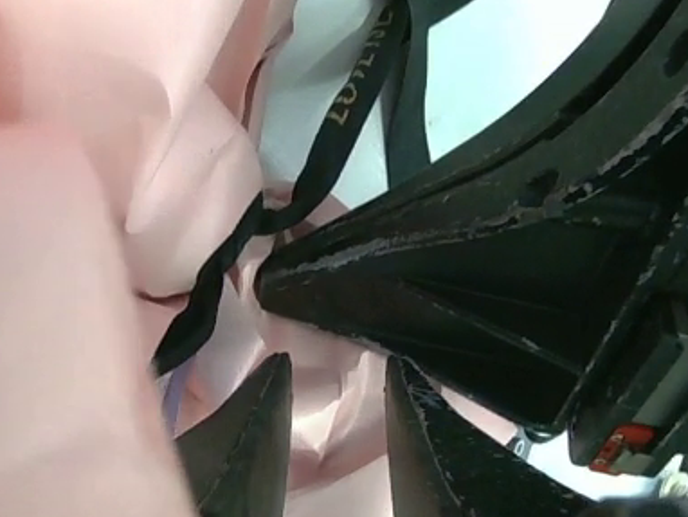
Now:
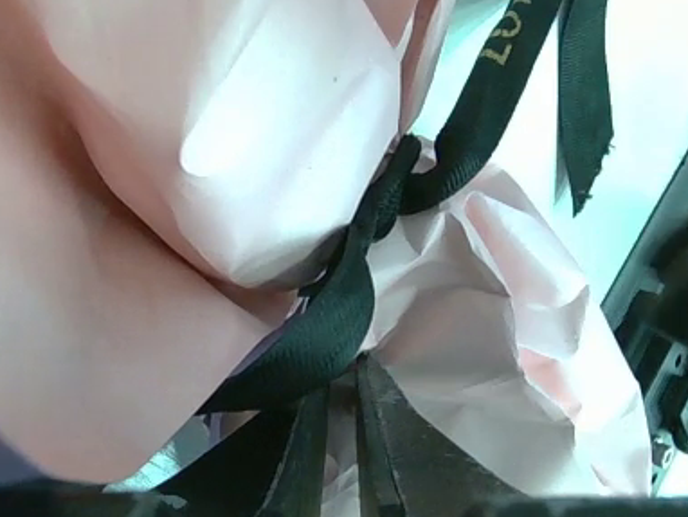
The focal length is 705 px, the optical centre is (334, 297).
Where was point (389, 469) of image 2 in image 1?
on the gripper
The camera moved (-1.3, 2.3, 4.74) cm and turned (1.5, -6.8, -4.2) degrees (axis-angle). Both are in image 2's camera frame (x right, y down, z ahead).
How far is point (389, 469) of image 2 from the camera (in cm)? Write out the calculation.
In image 1: it moves with the camera, so can't triangulate
Depth ≈ 8.5 cm
